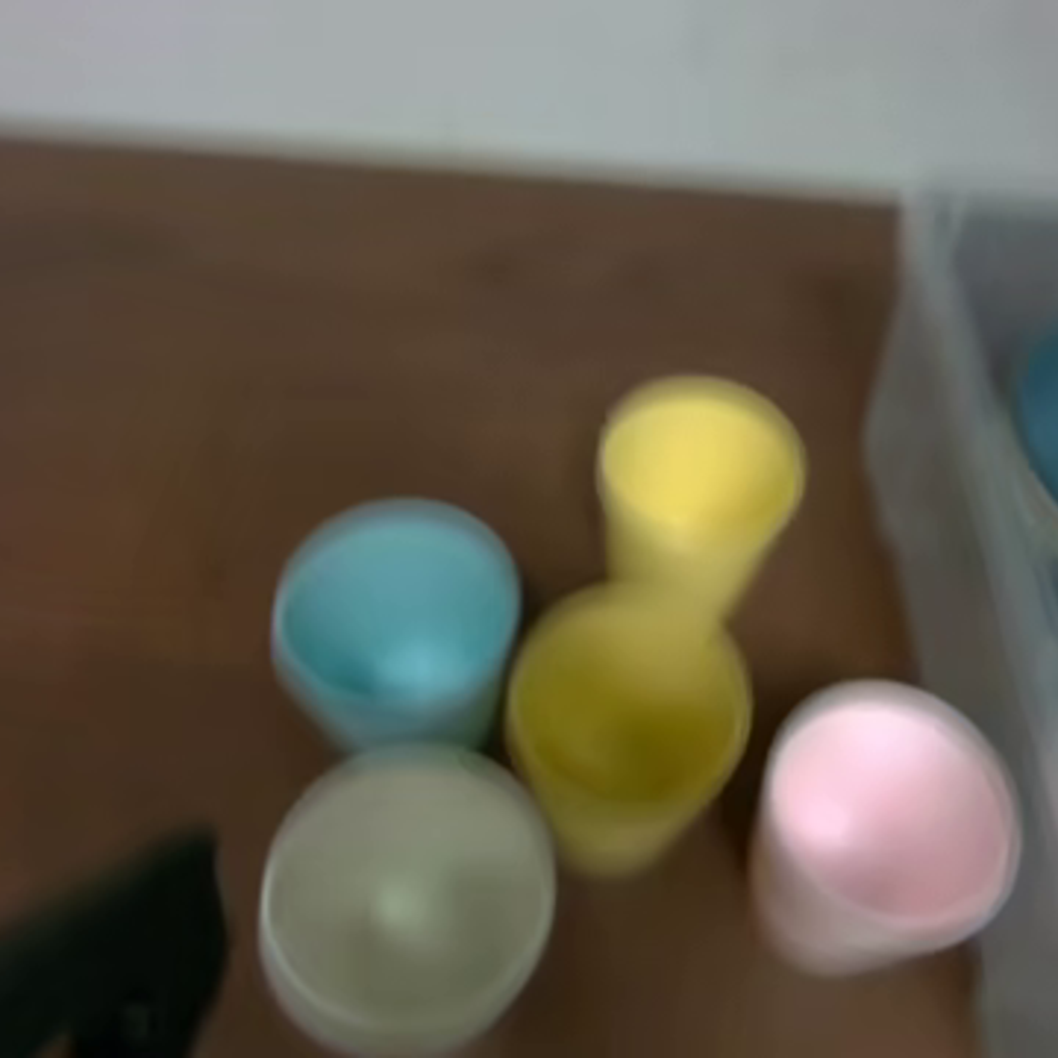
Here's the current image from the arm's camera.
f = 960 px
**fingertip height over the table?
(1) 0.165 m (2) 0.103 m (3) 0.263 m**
3

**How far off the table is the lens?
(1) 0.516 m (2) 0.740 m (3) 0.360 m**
3

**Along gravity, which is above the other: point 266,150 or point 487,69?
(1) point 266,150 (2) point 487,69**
2

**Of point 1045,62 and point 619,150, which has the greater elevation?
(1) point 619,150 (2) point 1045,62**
2

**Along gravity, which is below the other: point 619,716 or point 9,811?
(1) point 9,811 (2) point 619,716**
1

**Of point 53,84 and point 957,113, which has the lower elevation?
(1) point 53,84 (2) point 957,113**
1

